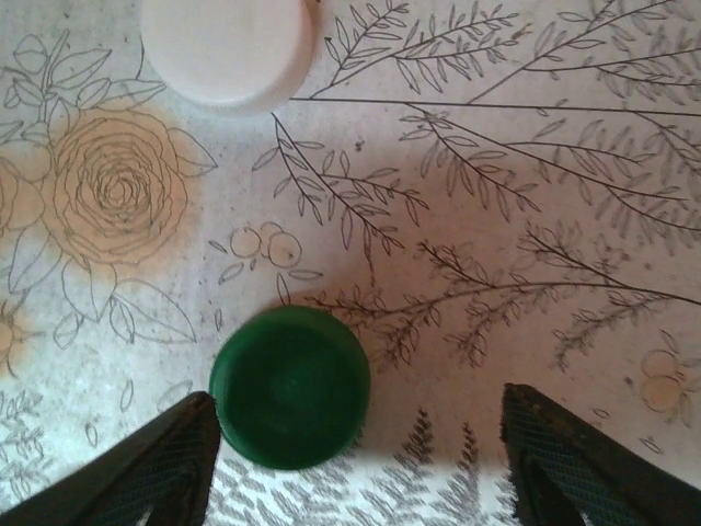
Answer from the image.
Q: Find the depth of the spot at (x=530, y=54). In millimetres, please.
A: ~106 millimetres.
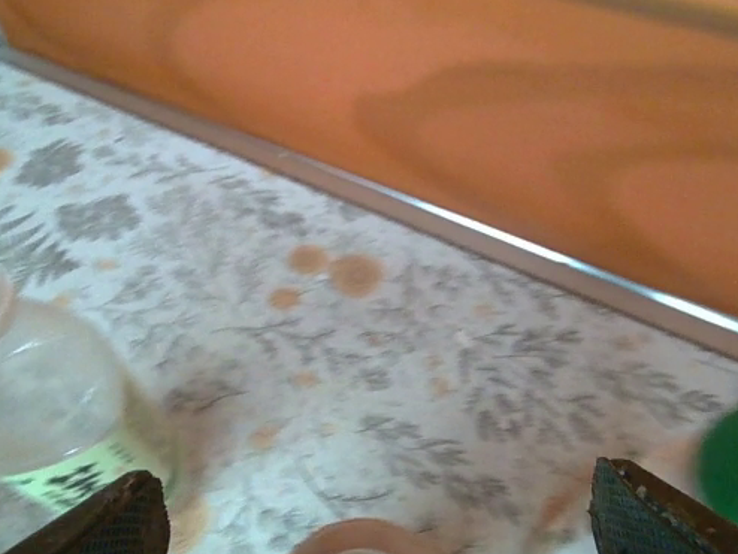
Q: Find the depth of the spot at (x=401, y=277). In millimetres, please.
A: ~430 millimetres.
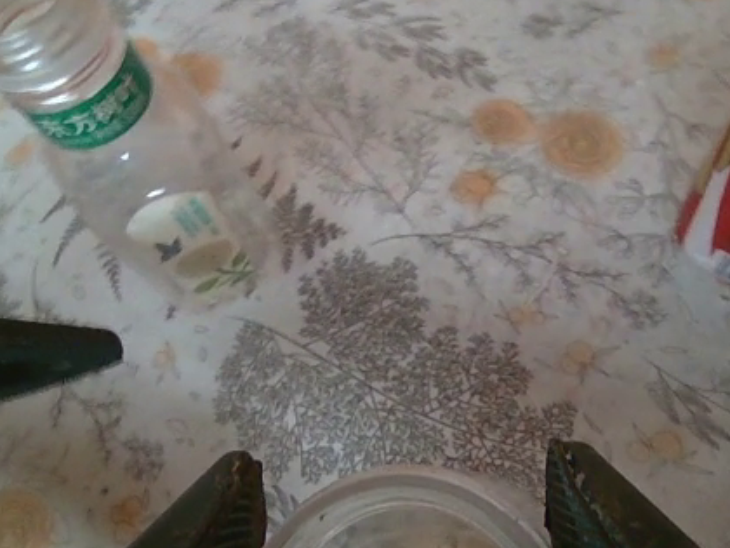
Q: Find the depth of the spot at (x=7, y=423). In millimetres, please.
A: ~306 millimetres.
